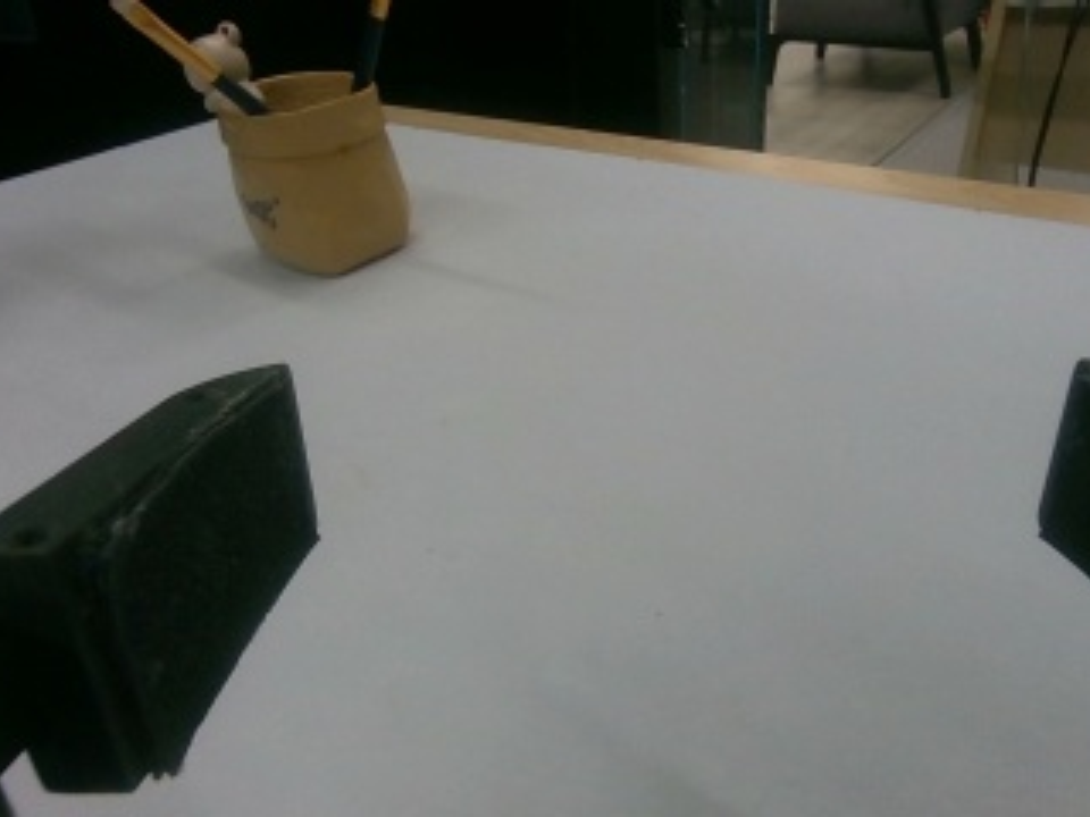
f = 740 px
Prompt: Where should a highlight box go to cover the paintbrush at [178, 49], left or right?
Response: left

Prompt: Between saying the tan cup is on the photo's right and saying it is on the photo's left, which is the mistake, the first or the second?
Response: the first

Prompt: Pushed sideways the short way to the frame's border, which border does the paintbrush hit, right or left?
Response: left

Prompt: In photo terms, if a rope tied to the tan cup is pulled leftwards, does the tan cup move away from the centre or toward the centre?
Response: away from the centre

